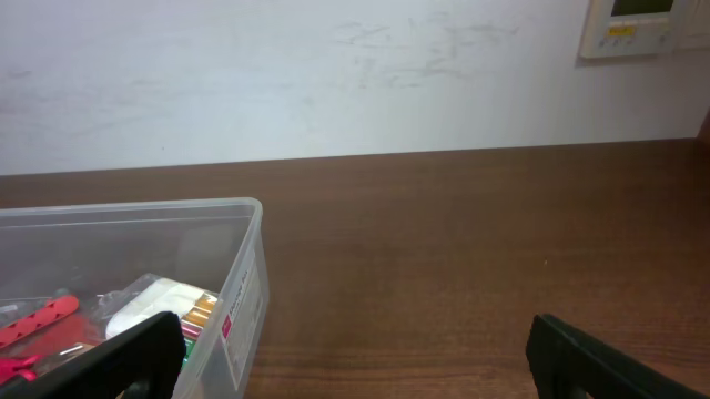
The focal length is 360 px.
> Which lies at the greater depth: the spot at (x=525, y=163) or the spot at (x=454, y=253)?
The spot at (x=525, y=163)
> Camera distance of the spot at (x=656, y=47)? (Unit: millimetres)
534 millimetres
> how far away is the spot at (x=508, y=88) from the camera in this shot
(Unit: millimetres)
574 millimetres
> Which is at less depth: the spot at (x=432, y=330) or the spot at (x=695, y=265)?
The spot at (x=432, y=330)
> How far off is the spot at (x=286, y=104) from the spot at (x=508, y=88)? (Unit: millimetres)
359 millimetres
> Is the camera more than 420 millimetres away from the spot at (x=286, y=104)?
Yes
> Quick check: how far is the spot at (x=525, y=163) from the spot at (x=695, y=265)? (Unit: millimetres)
256 millimetres
